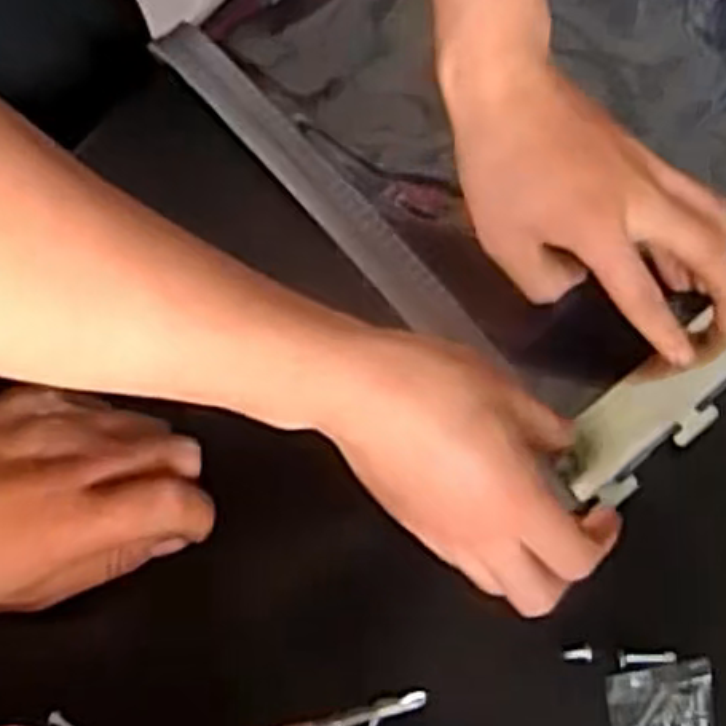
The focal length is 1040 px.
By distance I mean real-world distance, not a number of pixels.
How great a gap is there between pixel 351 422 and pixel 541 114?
0.156 metres

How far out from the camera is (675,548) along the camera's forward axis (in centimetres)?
54.7

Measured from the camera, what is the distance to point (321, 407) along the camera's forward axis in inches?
14.19

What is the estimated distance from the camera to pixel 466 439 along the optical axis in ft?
1.222

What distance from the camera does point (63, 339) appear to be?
292 mm

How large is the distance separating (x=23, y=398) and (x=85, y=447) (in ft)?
0.117

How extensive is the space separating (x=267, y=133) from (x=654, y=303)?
0.686 feet

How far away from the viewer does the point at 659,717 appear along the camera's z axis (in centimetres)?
41.6

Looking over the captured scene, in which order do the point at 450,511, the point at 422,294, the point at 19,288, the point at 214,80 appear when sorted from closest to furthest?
the point at 19,288, the point at 450,511, the point at 422,294, the point at 214,80

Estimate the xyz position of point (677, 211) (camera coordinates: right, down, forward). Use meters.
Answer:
(0.133, -0.064, 0.426)

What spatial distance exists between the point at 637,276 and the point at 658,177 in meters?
0.043

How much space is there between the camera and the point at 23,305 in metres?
0.274

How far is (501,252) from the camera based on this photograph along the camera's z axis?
1.446ft

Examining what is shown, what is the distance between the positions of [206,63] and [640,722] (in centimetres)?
37.6

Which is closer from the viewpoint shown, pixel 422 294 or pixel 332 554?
pixel 422 294

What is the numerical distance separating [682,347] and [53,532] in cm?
27.1

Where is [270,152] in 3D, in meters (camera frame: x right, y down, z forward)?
(-0.043, -0.103, 0.523)

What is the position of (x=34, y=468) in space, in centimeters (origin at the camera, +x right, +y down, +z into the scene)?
(-12.7, 4.2, 43.3)

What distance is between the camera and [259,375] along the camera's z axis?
0.335 m

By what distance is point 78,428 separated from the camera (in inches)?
17.63

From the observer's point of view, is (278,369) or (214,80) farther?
(214,80)

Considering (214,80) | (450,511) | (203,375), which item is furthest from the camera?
(214,80)
